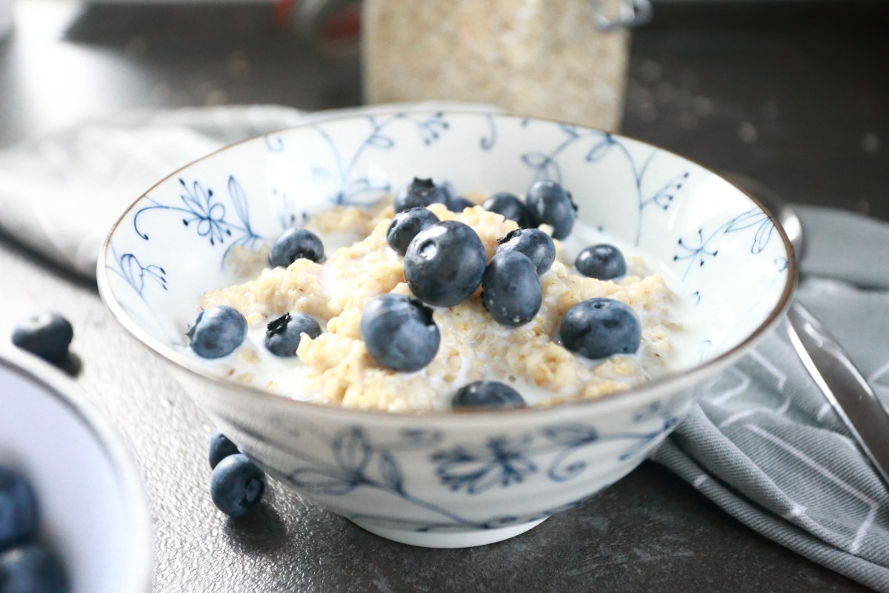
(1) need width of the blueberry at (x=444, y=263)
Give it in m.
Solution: 0.017m
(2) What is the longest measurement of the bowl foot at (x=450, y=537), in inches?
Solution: 1.7in
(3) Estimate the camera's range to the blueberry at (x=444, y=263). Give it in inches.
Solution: 10.0in
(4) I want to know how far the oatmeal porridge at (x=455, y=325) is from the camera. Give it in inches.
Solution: 10.3in
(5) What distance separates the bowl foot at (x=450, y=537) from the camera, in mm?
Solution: 259mm
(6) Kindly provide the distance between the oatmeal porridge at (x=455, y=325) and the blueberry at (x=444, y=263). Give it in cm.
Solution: 1.6cm
